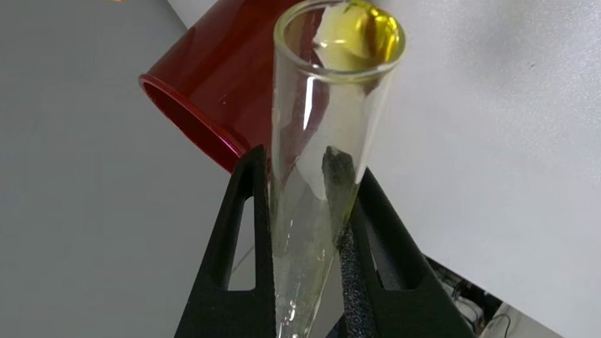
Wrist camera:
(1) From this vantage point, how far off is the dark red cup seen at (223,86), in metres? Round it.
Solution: About 0.17 metres
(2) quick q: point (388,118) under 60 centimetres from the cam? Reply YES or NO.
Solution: YES
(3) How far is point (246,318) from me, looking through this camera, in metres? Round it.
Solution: About 0.07 metres
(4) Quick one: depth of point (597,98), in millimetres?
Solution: About 155 millimetres
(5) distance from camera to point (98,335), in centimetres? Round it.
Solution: About 46 centimetres
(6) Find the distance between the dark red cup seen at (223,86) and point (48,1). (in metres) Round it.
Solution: About 0.22 metres
